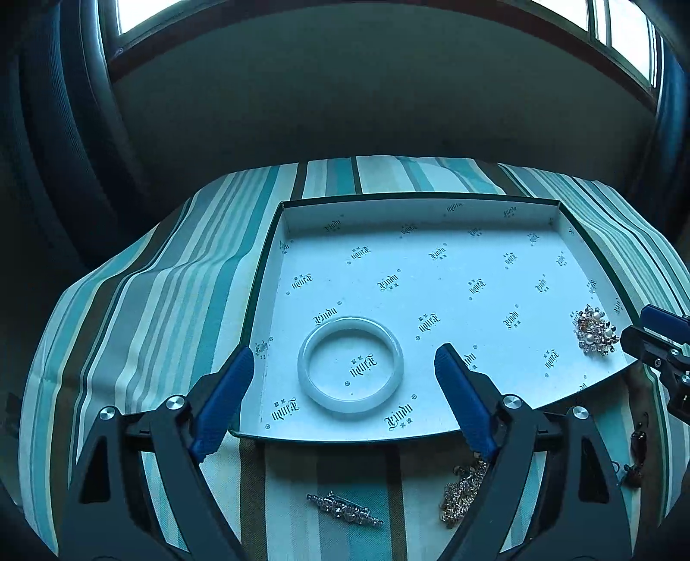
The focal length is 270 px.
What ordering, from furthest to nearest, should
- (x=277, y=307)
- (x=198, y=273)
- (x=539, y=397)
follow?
(x=198, y=273)
(x=277, y=307)
(x=539, y=397)

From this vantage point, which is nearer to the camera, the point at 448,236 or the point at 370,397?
the point at 370,397

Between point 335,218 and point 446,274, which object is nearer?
point 446,274

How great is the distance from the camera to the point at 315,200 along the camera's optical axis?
0.251 metres

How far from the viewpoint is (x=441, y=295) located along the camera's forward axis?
206 millimetres

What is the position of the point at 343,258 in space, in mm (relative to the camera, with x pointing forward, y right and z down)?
(241, -2, -19)

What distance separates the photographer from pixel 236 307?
0.214 meters

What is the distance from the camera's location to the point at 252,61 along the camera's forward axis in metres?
0.424

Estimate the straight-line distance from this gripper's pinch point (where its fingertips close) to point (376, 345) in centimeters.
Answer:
5.7

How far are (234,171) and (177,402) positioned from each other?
720mm

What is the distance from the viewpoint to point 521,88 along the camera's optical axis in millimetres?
452

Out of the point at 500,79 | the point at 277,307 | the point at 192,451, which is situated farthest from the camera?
the point at 500,79

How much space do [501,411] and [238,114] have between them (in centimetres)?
71.7

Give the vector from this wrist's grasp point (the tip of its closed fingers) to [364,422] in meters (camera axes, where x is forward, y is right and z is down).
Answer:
(0.016, 0.012, 0.053)

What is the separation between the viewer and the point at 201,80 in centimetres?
43.5

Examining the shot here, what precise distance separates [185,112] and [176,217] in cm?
36.0

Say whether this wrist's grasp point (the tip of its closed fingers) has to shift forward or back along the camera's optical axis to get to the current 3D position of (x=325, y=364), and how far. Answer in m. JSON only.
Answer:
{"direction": "forward", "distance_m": 0.045}

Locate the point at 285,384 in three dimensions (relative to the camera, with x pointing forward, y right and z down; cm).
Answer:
(16.7, -4.0, 7.1)

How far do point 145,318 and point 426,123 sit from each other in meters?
0.699

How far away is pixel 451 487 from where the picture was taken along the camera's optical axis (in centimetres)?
11.1

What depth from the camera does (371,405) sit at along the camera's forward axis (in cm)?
14.8

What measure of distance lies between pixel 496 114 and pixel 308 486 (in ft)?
2.696

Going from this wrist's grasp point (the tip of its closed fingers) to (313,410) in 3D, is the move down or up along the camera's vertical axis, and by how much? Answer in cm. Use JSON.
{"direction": "down", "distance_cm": 4.8}

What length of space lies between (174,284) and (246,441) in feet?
0.589

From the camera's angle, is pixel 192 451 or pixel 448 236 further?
pixel 448 236

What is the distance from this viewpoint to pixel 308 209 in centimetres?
25.7

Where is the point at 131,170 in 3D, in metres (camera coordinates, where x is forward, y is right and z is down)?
(0.510, -0.594, -0.303)
